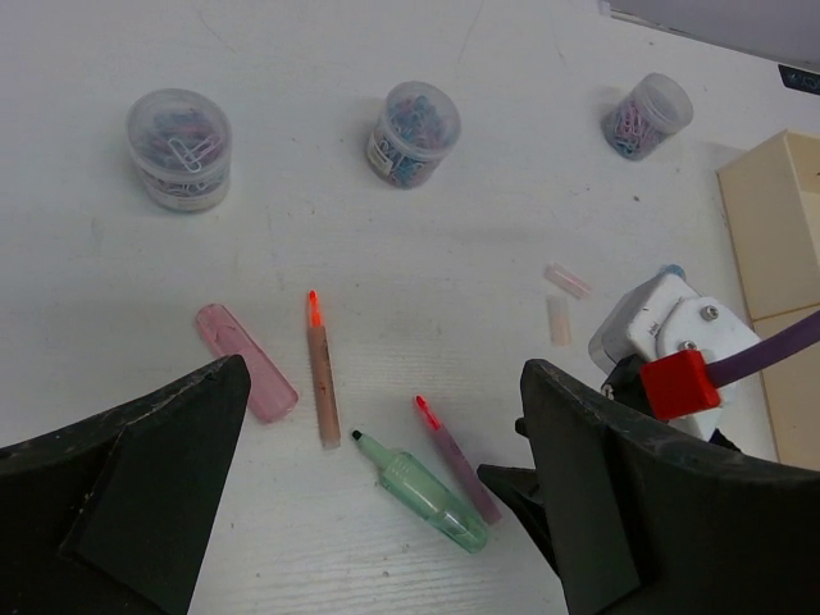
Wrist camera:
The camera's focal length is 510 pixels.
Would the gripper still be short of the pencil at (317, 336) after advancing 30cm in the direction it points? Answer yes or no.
no

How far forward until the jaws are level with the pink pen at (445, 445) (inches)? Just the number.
2.7

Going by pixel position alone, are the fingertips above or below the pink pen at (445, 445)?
above

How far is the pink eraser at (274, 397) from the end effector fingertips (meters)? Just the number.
0.184

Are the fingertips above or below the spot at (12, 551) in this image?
above

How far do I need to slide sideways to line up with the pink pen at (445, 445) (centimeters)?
3.6 to the right

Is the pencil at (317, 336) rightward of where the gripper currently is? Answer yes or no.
no

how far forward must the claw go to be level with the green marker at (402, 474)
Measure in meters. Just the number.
0.043

